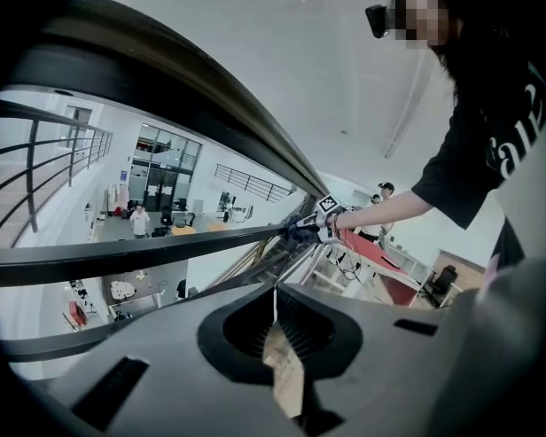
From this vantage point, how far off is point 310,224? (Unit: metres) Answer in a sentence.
The camera is 0.50 meters from point 310,224.
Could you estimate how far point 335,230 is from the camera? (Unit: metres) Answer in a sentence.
It's 0.44 meters away.
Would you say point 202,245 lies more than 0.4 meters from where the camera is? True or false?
false
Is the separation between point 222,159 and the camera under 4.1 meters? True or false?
false
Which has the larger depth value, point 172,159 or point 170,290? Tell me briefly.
Probably point 172,159.
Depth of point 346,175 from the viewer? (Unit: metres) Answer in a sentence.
I'd estimate 4.78 meters.
